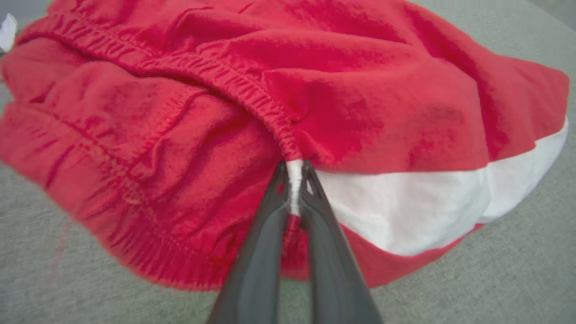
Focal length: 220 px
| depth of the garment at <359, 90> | 9.2 cm |
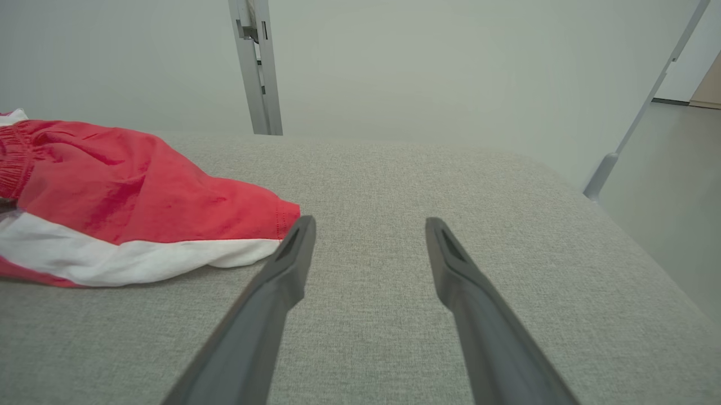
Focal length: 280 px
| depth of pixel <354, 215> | 26.9 cm |
